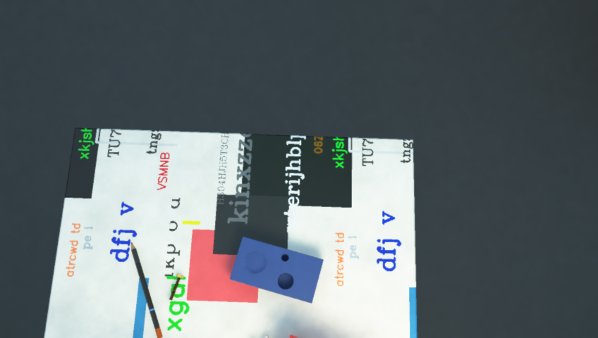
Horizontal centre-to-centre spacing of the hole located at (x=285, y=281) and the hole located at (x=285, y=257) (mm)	33mm
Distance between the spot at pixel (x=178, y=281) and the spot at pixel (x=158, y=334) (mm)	77mm
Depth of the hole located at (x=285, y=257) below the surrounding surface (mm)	16mm
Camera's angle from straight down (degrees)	15°
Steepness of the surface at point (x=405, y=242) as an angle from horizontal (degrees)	0°
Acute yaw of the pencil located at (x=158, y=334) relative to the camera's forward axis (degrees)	23°
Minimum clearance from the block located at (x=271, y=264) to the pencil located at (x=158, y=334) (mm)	116mm
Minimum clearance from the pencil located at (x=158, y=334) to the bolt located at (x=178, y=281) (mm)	23mm
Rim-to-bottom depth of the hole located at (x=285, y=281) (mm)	18mm
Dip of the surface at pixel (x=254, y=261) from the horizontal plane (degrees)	0°
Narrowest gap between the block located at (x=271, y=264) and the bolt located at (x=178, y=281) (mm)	70mm
